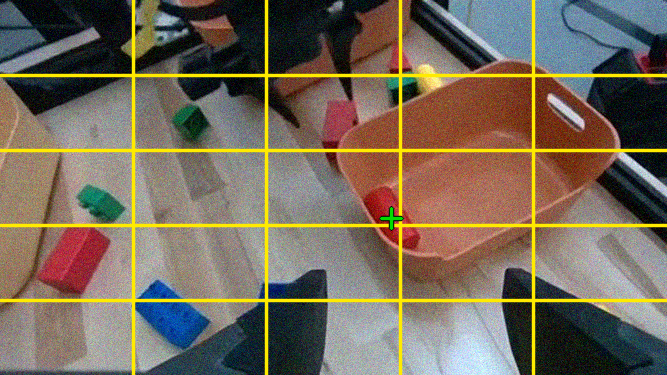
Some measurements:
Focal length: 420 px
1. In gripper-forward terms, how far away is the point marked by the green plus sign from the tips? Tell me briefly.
9.9 in ahead.
